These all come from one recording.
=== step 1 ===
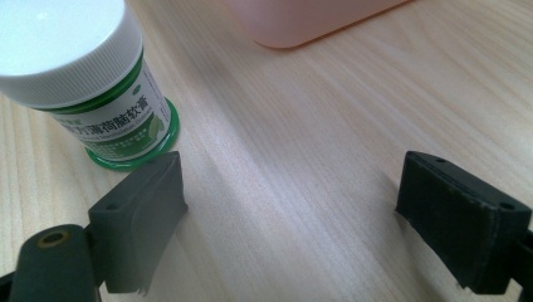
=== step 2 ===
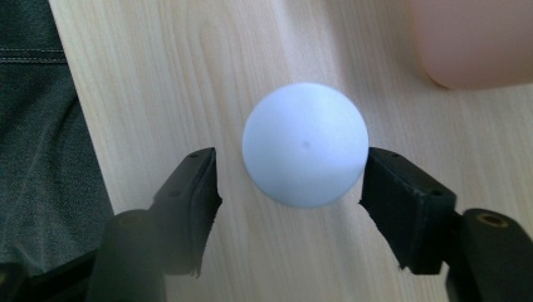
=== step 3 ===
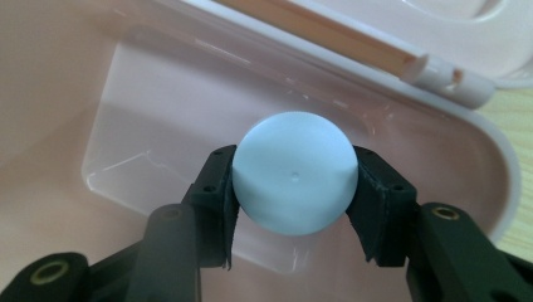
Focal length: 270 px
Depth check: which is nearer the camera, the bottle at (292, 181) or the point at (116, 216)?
bottle at (292, 181)
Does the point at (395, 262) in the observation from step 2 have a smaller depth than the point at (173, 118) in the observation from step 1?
no
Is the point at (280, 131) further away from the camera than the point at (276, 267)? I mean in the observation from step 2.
no
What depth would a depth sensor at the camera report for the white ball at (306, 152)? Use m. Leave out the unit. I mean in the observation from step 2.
0.087
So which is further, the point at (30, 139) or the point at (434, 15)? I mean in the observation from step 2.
point at (30, 139)
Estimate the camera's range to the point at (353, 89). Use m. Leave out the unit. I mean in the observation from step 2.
0.139
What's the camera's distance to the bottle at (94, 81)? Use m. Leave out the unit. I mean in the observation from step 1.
0.070
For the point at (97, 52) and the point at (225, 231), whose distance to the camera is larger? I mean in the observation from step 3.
point at (97, 52)
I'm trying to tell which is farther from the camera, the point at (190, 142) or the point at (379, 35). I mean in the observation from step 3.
point at (190, 142)
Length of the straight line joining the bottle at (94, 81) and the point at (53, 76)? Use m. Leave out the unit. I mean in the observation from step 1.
0.009
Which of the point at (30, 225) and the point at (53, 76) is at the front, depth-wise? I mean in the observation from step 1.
point at (53, 76)
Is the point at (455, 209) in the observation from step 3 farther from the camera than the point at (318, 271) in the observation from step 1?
no
